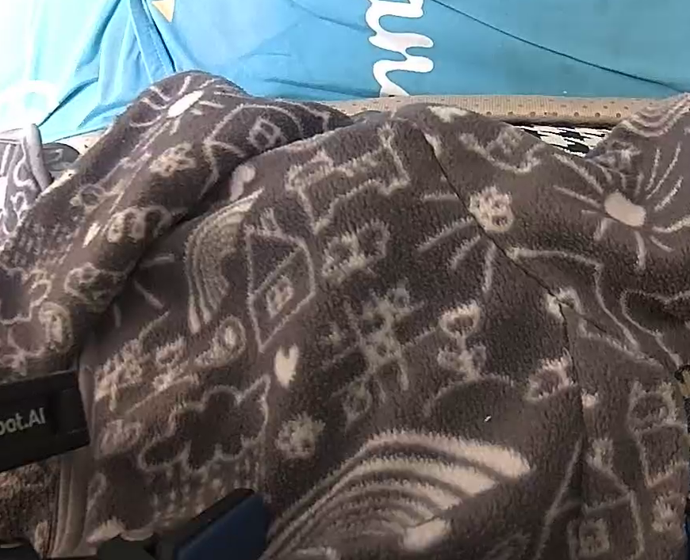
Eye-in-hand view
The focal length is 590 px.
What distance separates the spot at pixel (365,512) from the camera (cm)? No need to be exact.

14

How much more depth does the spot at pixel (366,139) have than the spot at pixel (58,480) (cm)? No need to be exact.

3

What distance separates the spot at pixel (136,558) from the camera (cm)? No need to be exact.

8

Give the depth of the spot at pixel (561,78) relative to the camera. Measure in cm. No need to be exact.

35

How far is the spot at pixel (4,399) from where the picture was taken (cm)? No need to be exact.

12

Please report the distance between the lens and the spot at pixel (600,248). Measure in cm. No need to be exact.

15

